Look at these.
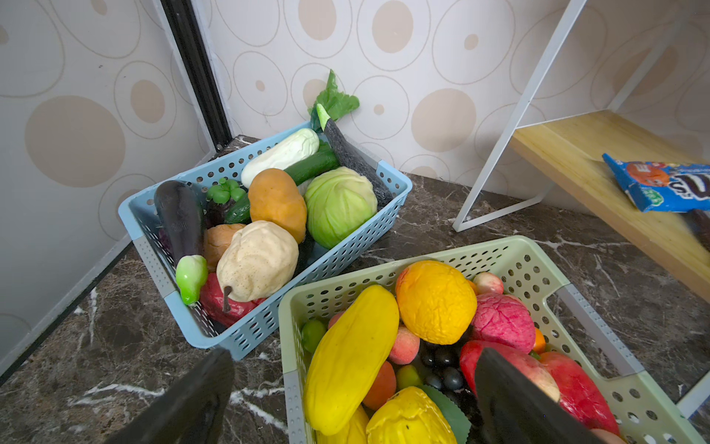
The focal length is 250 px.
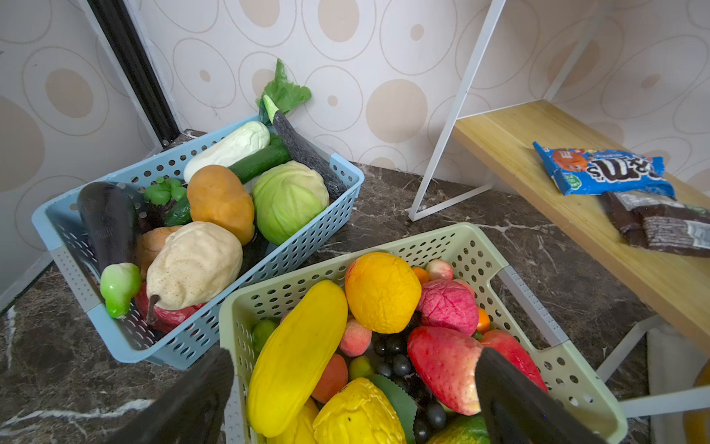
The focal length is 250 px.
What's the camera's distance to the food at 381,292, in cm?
21.7 centimeters

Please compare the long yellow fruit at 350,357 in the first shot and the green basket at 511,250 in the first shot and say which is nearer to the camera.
the long yellow fruit

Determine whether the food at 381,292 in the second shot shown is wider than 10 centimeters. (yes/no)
no

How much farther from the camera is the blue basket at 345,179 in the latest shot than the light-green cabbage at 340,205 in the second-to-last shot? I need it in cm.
7.6 centimeters

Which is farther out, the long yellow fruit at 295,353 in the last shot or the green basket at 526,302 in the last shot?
the green basket

